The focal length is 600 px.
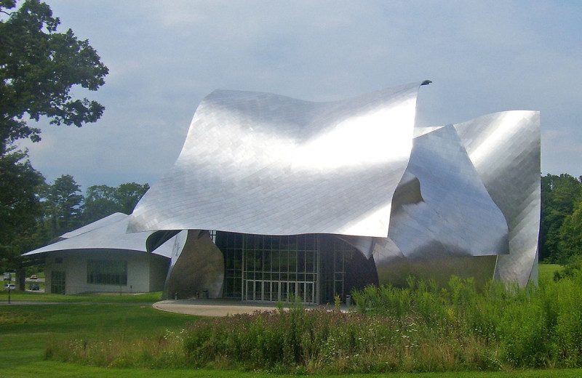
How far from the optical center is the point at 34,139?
28.6 m

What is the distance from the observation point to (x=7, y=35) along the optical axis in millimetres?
24484

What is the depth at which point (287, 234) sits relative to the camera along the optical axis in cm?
2867

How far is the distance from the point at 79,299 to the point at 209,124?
52.3 feet

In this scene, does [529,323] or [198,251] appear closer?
[529,323]

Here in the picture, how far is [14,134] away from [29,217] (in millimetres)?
3885

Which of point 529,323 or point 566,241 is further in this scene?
point 566,241

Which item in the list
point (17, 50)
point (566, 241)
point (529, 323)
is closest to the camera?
point (529, 323)

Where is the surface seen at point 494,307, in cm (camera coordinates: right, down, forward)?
(419, 244, 1227)

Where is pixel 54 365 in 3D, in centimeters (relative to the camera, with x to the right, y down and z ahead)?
(-522, 389, 1313)

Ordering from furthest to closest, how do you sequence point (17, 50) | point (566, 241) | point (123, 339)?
point (566, 241), point (17, 50), point (123, 339)

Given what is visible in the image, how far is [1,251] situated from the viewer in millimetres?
47406

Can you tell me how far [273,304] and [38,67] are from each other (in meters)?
17.0

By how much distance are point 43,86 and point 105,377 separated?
1871cm

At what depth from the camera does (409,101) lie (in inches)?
1396

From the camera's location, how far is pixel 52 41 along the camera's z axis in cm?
2762

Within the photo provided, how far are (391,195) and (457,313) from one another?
615 inches

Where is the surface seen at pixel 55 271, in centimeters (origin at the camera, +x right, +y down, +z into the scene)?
(-2125, 746, 5378)

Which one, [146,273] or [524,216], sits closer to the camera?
[524,216]

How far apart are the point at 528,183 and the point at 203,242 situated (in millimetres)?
19940

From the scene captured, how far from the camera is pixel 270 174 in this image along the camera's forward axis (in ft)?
115

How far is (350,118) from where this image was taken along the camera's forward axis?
37.2 metres

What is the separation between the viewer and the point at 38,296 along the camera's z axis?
46906 mm
